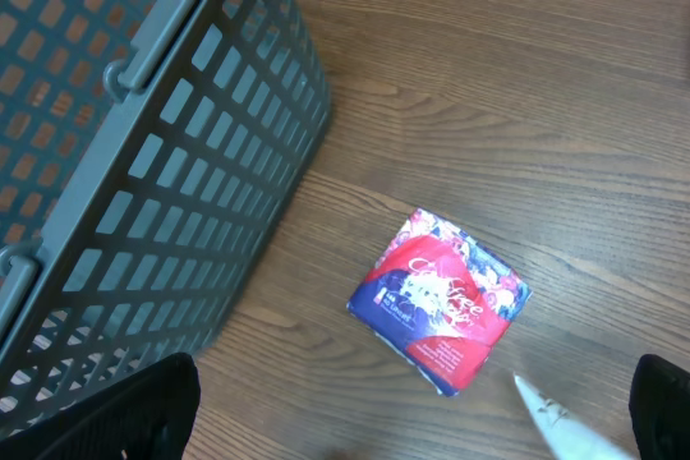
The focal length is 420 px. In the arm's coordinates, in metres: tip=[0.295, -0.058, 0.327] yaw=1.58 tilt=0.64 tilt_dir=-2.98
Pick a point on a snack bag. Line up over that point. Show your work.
Snack bag: at (438, 299)
Spot straight below the gripper: (441, 323)
Error right in the picture ≈ -0.003 m
Error up in the picture ≈ 0.021 m
Picture right, in the arm's axes = (cos(yaw), sin(yaw)) = (cos(1.58), sin(1.58)) = (-0.009, 1.000)
Picture up, in the arm's axes = (-sin(yaw), cos(yaw)) = (-1.000, -0.009)
Move = error right × picture right + error up × picture up = -0.003 × (-0.009, 1.000) + 0.021 × (-1.000, -0.009) = (-0.021, -0.003) m
Target = tip + move = (0.295, -0.058) + (-0.021, -0.003) = (0.274, -0.061) m
Length of the move = √((-0.021)² + (-0.003)²) = 0.021 m
Lined up before the move (within 0.02 m)? 0.021 ≥ 0.02, so no
